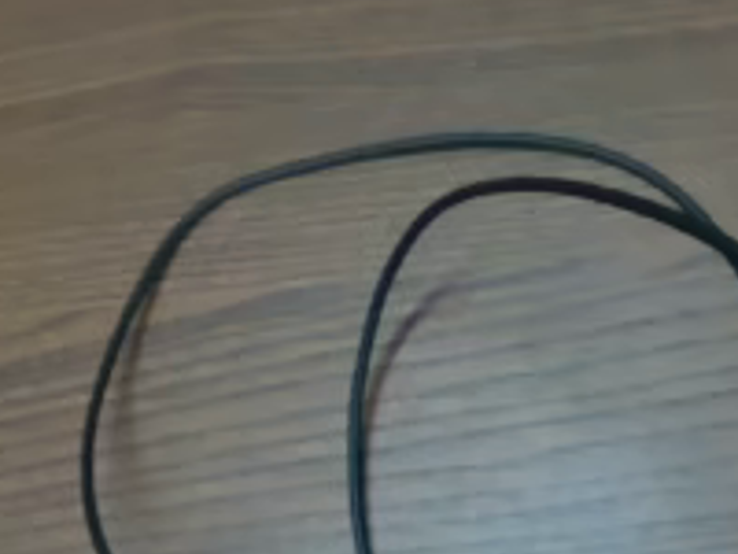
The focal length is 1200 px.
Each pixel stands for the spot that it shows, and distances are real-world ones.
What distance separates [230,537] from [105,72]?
0.205 m

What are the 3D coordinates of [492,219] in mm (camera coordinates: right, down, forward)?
(46, -21, 450)

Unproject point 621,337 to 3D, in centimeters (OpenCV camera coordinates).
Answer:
(8.9, 2.2, 42.5)

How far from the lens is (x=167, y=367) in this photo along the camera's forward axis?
0.452 metres

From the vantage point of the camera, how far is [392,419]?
42.9 cm

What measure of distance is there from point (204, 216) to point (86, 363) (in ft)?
0.241

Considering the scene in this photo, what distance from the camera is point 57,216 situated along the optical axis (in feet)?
1.588

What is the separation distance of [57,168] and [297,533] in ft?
0.604

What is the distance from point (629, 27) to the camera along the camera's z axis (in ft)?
1.535

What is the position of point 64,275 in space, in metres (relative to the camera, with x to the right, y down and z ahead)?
(-0.121, 0.000, 0.474)

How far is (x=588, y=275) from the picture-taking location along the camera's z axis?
435 mm

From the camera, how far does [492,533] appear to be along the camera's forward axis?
40.8 cm

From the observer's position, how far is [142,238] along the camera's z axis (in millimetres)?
473

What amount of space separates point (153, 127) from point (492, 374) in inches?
6.87

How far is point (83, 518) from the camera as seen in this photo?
437mm

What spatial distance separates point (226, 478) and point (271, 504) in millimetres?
20

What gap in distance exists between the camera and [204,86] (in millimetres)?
493

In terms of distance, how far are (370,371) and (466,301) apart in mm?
43
